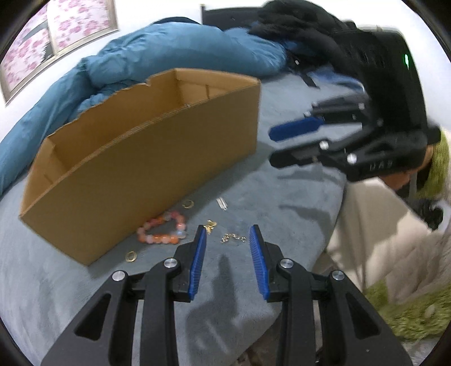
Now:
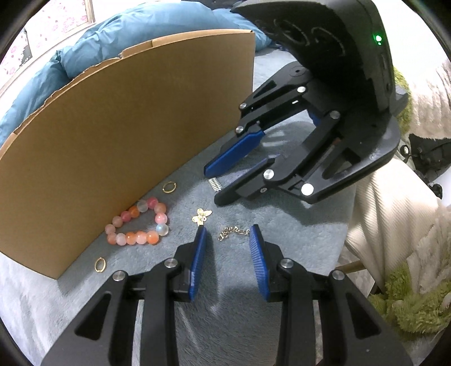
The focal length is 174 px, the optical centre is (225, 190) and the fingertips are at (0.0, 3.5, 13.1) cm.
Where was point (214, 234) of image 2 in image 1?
[217, 238]
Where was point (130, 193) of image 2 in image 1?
[157, 205]
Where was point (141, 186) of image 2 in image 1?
[166, 201]
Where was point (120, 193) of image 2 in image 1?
[148, 204]
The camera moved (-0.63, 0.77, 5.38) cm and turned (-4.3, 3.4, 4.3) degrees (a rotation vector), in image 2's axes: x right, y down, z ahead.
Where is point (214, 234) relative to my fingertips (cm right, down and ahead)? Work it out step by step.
In image 1: (217, 238)
Lens distortion: small
Corrected for the turn = (217, 238) rotated by (4.3, -3.4, -4.3) degrees = (210, 225)
Parallax in y = 225 - 234 = -9 px, too small to triangulate
Depth by eye: about 11.8 cm
Right of the camera = (x - centre x) * depth / focal length = (214 - 225) * 11.8 / 174 = -0.7 cm
Down from the camera = (y - centre y) * depth / focal length = (234 - 190) * 11.8 / 174 = 3.0 cm
Offset = (right, down, depth) - fingertips = (-0.7, 3.0, 11.8) - (0.0, 3.5, 13.1) = (-0.7, -0.5, -1.3) cm
Is that point where the fingertips would close? yes
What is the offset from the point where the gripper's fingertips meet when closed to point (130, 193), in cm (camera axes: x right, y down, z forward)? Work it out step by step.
In image 1: (157, 205)
Lens distortion: too large to triangulate
Depth by eye: about 12.7 cm
Right of the camera: about -7.8 cm
Down from the camera: about 0.3 cm
Offset = (right, down, depth) - fingertips = (-7.8, 0.3, 12.7) - (0.0, 3.5, 13.1) = (-7.8, -3.2, -0.4) cm
Is that point where the fingertips would close? no
